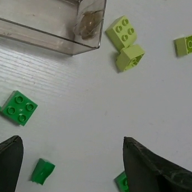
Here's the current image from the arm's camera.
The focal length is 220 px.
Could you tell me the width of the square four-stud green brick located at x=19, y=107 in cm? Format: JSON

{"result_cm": 3.4}

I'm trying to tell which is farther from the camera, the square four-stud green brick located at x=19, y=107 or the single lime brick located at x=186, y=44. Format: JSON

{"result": "single lime brick"}

